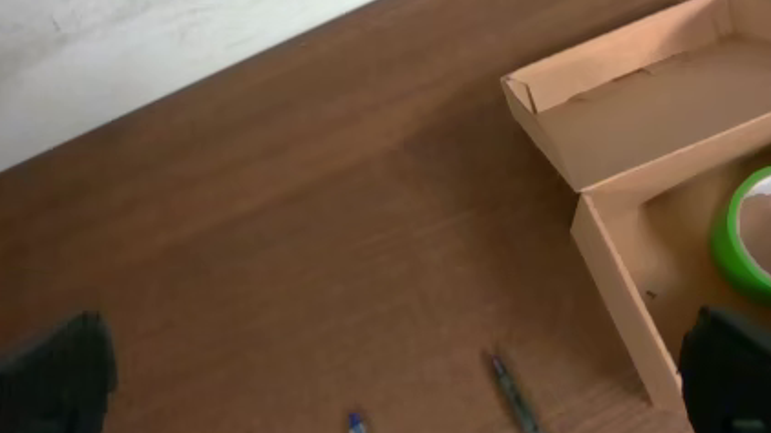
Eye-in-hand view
<question>Is the grey pen less than 18 cm away from the gripper tips or not?
a. No b. Yes</question>
<answer>a</answer>
